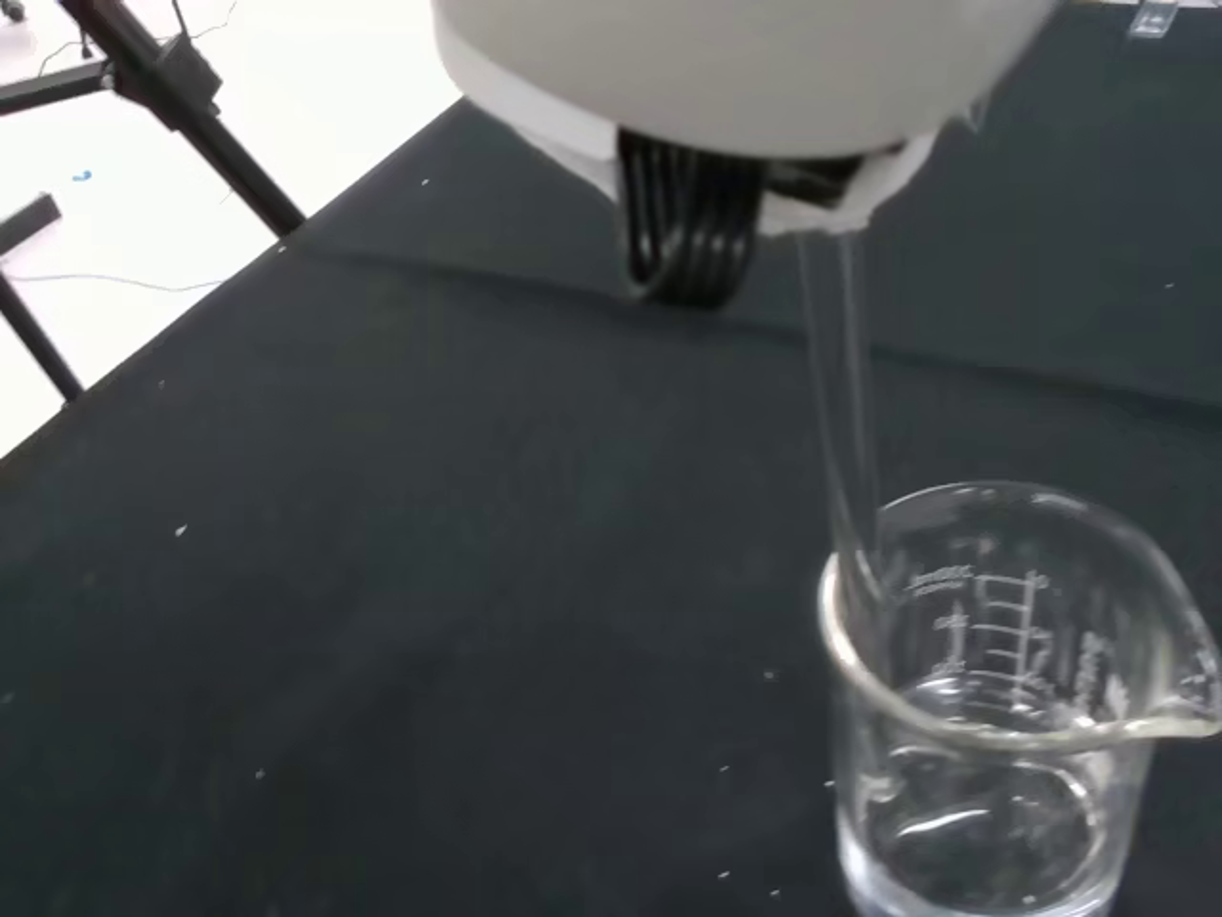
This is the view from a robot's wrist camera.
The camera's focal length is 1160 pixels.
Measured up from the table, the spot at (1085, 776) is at 35 millimeters.
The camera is 276 millimeters above the table.
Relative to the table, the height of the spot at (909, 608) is 71 millimeters.
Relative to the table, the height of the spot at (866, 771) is 54 millimeters.
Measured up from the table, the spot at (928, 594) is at 74 millimeters.
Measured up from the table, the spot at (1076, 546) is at 88 millimeters.
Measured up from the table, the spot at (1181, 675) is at 87 millimeters.
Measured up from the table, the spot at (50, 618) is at 0 millimeters.
